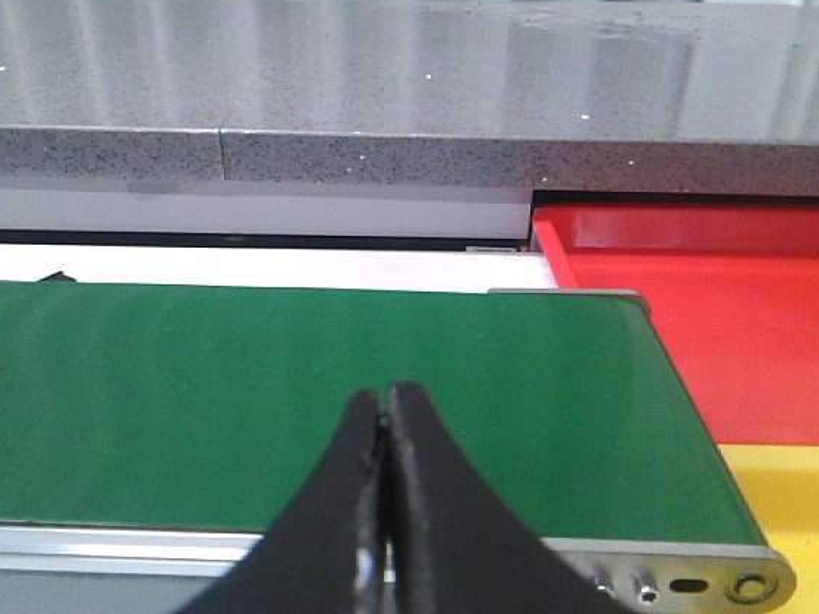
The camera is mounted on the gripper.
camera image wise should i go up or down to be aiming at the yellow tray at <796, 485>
Down
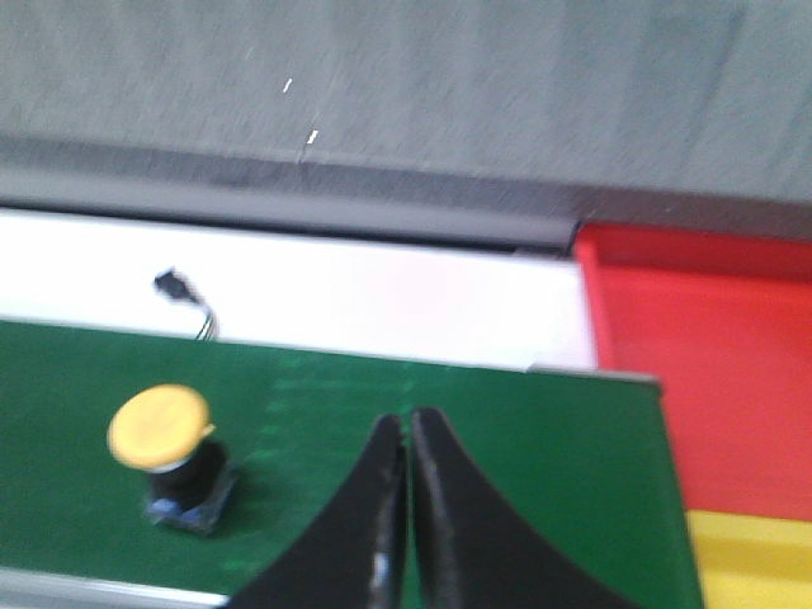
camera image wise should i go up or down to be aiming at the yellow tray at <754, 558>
Down
